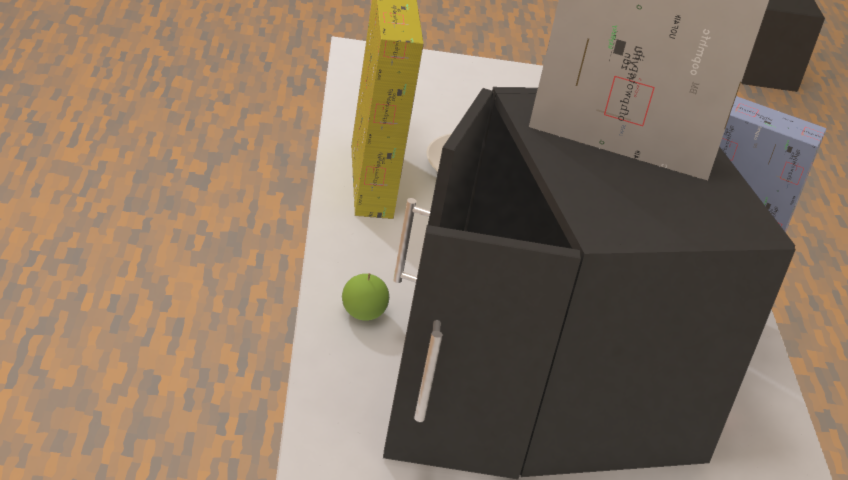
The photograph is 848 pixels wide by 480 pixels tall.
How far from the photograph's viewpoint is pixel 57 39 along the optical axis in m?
3.918

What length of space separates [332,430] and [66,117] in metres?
2.365

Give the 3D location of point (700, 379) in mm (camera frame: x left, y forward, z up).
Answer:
(-308, 1414, -155)

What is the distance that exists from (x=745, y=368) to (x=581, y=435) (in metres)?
0.198

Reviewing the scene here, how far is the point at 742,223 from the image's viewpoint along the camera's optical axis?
1351 millimetres

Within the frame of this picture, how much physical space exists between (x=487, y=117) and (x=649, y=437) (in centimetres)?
42.1

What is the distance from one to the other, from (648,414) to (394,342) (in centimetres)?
34.3

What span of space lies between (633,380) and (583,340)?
0.096 m

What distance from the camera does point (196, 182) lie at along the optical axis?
3.410 metres

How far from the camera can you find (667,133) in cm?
139.6

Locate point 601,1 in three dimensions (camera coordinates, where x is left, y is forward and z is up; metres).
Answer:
(-0.187, 1.340, 0.252)

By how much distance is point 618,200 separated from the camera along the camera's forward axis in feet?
4.428

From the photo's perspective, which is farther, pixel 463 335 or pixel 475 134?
pixel 475 134

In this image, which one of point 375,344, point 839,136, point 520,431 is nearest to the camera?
point 520,431

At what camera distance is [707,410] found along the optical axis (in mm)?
1449

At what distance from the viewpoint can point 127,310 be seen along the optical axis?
9.666 feet

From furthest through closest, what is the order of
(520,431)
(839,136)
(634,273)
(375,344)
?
(839,136) → (375,344) → (520,431) → (634,273)

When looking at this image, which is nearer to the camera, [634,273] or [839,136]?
[634,273]

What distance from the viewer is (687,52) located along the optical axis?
52.76 inches

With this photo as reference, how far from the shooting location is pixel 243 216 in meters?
3.317

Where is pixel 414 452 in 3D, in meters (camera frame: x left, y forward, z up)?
(0.011, 1.420, -0.238)

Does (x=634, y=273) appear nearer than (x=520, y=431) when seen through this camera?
Yes

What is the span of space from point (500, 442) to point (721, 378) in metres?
0.258
